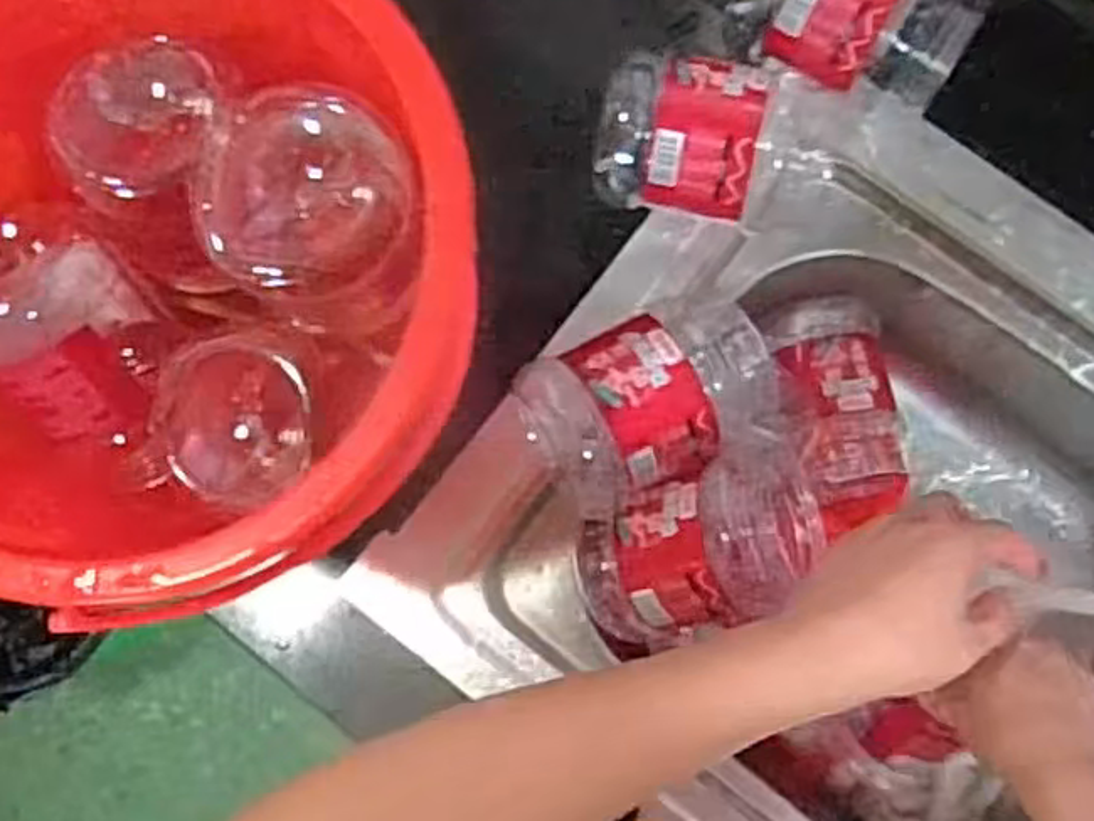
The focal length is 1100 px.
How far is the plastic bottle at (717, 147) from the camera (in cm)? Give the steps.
Edges: (595, 190), (817, 88)
Physical span ≈ 13.9 cm
Span in the image = √((817 − 595)² + (190 − 88)²) = 244 px
Distance = focal length × physical span / span in the image = 1100 × 13.9 / 244 = 62.7 cm
